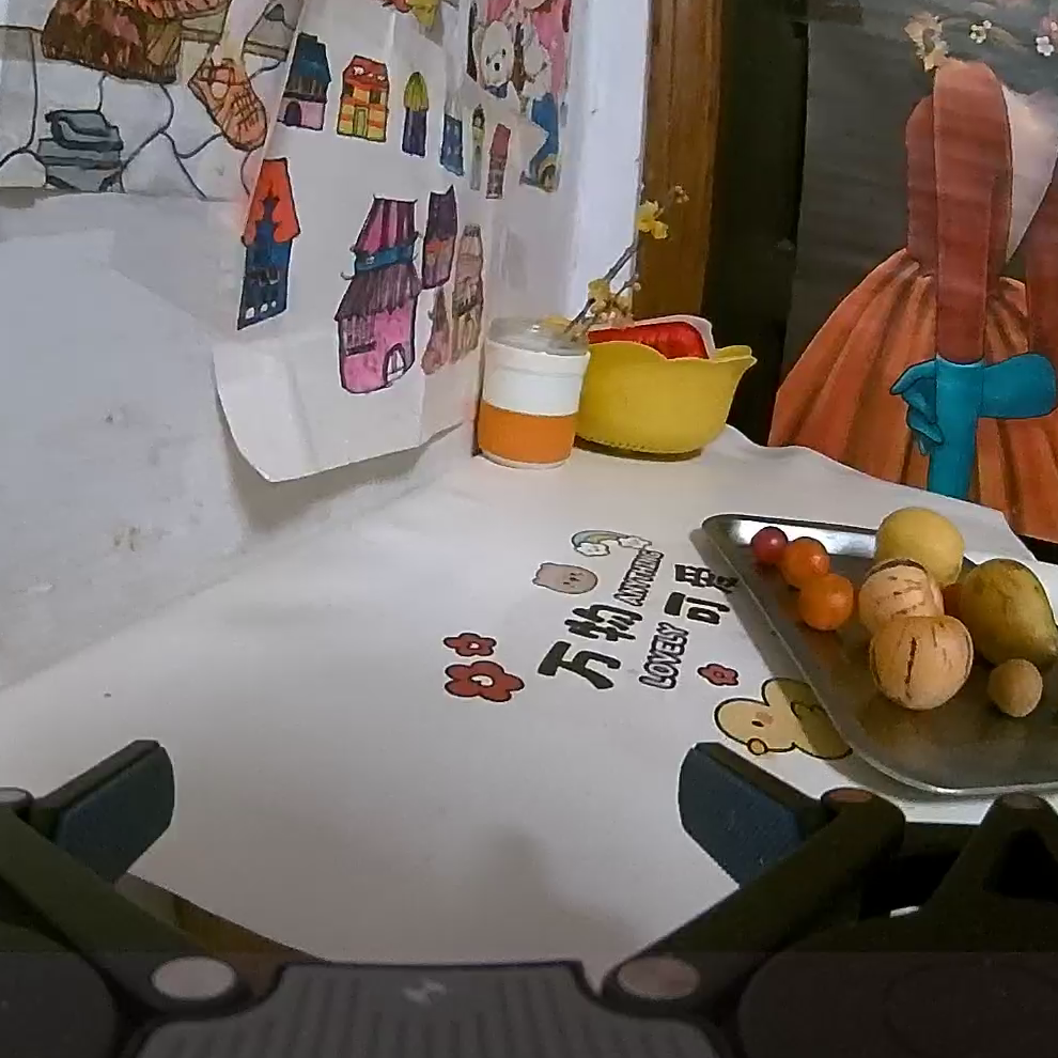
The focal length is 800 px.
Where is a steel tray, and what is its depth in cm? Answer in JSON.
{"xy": [953, 760], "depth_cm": 25.7}
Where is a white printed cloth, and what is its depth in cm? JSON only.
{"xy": [375, 757], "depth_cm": 25.4}
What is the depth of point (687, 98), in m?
0.708
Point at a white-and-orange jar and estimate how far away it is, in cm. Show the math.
Pixel: (528, 392)
Edge pixels: (523, 466), (539, 319)
Apparent size = sqrt((539 - 523)^2 + (466 - 319)^2) = 148 px
Real size: about 12.0 cm
Depth = focal length * real size / apparent size = 800 * 12.0 / 148 = 64.9 cm
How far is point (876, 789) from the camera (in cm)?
24.6
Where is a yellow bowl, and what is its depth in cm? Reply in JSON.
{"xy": [665, 398], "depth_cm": 63.1}
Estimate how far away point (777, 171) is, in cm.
87.2
